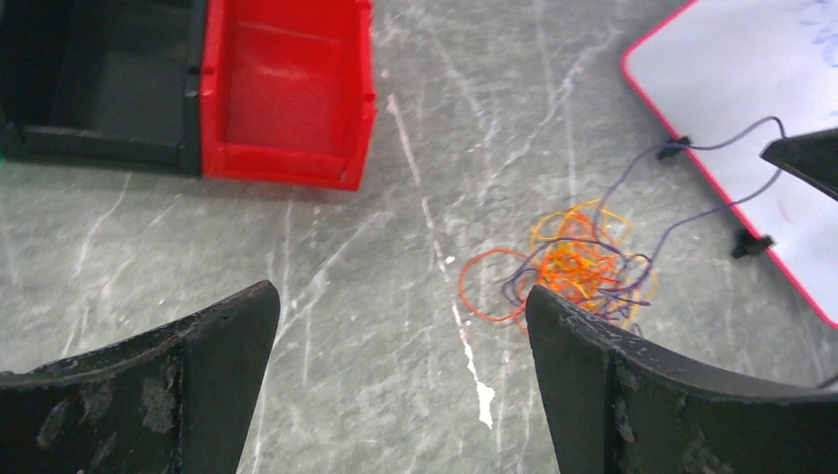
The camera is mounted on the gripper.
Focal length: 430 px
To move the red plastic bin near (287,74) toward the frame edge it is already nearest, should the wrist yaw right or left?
Right.
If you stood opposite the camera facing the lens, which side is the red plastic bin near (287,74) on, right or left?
Right.
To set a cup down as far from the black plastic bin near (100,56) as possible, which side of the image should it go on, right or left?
Right.
